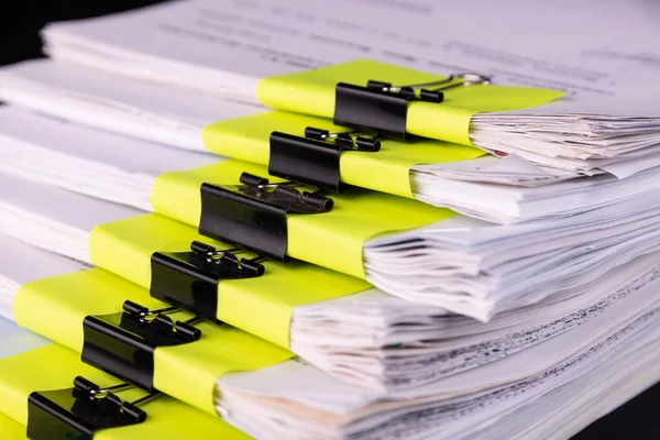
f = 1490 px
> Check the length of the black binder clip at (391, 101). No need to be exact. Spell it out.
seven centimetres
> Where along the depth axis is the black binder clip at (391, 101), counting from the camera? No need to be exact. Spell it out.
sixty-four centimetres
